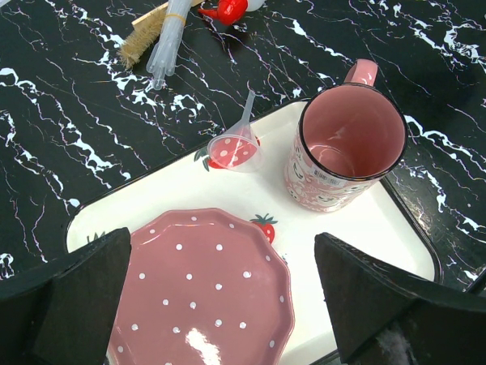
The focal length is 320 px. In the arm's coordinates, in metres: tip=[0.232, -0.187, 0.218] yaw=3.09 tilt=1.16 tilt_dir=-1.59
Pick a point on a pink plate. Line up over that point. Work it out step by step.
Pink plate: pixel (204, 320)
Where the gripper would land: (237, 269)
Gap right in the image ≈ -0.033 m
Gap up in the image ≈ -0.051 m
Image right, in the arm's axes = (cos(yaw), sin(yaw)) = (cos(3.09), sin(3.09)) = (-0.999, 0.052)
Image up, in the arm's axes = (-sin(yaw), cos(yaw)) = (-0.052, -0.999)
Move = gap right × image right + gap up × image up = -0.033 × (-0.999, 0.052) + (-0.051) × (-0.052, -0.999) = (0.036, 0.049) m
New position = tip + move = (0.232, -0.187) + (0.036, 0.049) = (0.268, -0.138) m
Distance to move = √(0.036² + 0.049²) = 0.061 m
Lined up before moving (within 0.02 m)? 0.061 ≥ 0.02, so no
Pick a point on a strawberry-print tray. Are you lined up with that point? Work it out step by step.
Strawberry-print tray: pixel (371, 223)
Where the gripper would land: (237, 269)
Gap right in the image ≈ 0.147 m
Gap up in the image ≈ 0.052 m
Image right, in the arm's axes = (cos(yaw), sin(yaw)) = (cos(3.09), sin(3.09)) = (-0.999, 0.052)
Image up, in the arm's axes = (-sin(yaw), cos(yaw)) = (-0.052, -0.999)
Move = gap right × image right + gap up × image up = 0.147 × (-0.999, 0.052) + 0.052 × (-0.052, -0.999) = (-0.150, -0.044) m
New position = tip + move = (0.232, -0.187) + (-0.150, -0.044) = (0.082, -0.231) m
Distance to move = √((-0.150)² + (-0.044)²) = 0.156 m
Lined up (within 0.02 m)? 0.156 ≥ 0.02, so no
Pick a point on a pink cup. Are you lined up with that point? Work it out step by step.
Pink cup: pixel (351, 134)
Where the gripper would land: (237, 269)
Gap right in the image ≈ 0.114 m
Gap up in the image ≈ 0.129 m
Image right, in the arm's axes = (cos(yaw), sin(yaw)) = (cos(3.09), sin(3.09)) = (-0.999, 0.052)
Image up, in the arm's axes = (-sin(yaw), cos(yaw)) = (-0.052, -0.999)
Move = gap right × image right + gap up × image up = 0.114 × (-0.999, 0.052) + 0.129 × (-0.052, -0.999) = (-0.121, -0.123) m
New position = tip + move = (0.232, -0.187) + (-0.121, -0.123) = (0.111, -0.310) m
Distance to move = √((-0.121)² + (-0.123)²) = 0.173 m
Lined up (within 0.02 m)? 0.173 ≥ 0.02, so no
